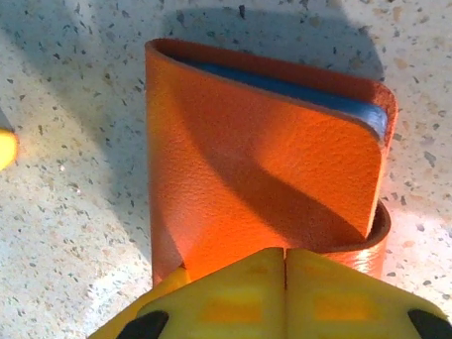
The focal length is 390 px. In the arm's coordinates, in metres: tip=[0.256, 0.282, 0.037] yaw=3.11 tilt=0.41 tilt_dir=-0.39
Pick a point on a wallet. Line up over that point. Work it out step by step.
Wallet: at (267, 148)
Where the gripper would land: (303, 240)
Gap right in the image ≈ -0.010 m
Gap up in the image ≈ 0.026 m
Image right, in the arm's axes = (cos(yaw), sin(yaw)) = (cos(3.11), sin(3.11)) = (-1.000, 0.032)
Image up, in the arm's axes = (-sin(yaw), cos(yaw)) = (-0.032, -1.000)
Move = gap right × image right + gap up × image up = -0.010 × (-1.000, 0.032) + 0.026 × (-0.032, -1.000) = (0.009, -0.026) m
Goal = tip + move = (0.256, 0.282) + (0.009, -0.026) = (0.265, 0.256) m
Length of the move = √(0.009² + (-0.026)²) = 0.028 m
Lined up already (within 0.02 m)? 0.028 ≥ 0.02, so no
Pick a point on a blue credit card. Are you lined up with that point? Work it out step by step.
Blue credit card: at (364, 111)
Where the gripper would land: (303, 240)
Gap right in the image ≈ 0.013 m
Gap up in the image ≈ 0.035 m
Image right, in the arm's axes = (cos(yaw), sin(yaw)) = (cos(3.11), sin(3.11)) = (-1.000, 0.032)
Image up, in the arm's axes = (-sin(yaw), cos(yaw)) = (-0.032, -1.000)
Move = gap right × image right + gap up × image up = 0.013 × (-1.000, 0.032) + 0.035 × (-0.032, -1.000) = (-0.014, -0.035) m
Goal = tip + move = (0.256, 0.282) + (-0.014, -0.035) = (0.242, 0.247) m
Length of the move = √((-0.014)² + (-0.035)²) = 0.038 m
Lined up (within 0.02 m)? 0.038 ≥ 0.02, so no
